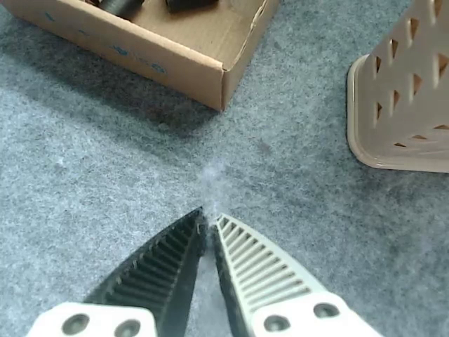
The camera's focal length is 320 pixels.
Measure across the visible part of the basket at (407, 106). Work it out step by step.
True span ≈ 8.2 cm
Edges: (397, 22), (397, 169)
Span in pixels = 169 - 22 = 147 px
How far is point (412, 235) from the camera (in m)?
0.182
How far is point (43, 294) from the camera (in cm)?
17.2
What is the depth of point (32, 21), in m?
0.197
